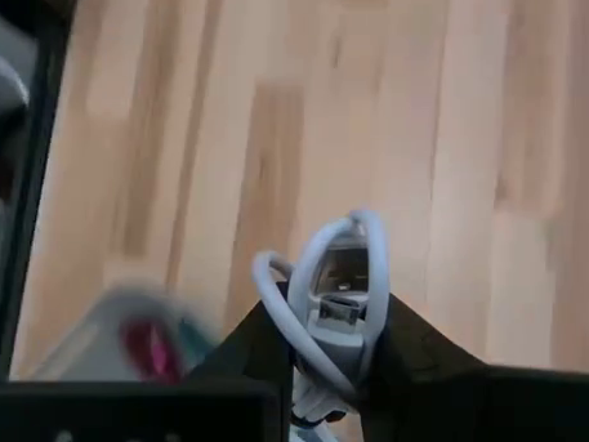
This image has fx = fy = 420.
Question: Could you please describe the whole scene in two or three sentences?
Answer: A black gripper at the bottom of the view holds a coiled, pale cable with a metal-tipped connector above a light wooden surface made of strips. At the lower left is a blurry, pale container with something pink and something teal in it. A dark-edged container is partly visible along the left side.

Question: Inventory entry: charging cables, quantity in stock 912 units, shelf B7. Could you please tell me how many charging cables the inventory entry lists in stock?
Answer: The entry lists 912 units in stock.

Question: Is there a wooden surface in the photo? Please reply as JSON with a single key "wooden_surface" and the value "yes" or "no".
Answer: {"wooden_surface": "yes"}

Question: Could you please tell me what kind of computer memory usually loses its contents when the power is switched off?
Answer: RAM (volatile memory)

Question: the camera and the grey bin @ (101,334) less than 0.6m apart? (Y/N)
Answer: Y

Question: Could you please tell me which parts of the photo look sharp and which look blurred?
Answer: Cable fairly sharp, background blurred

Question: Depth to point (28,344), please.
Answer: 0.273m

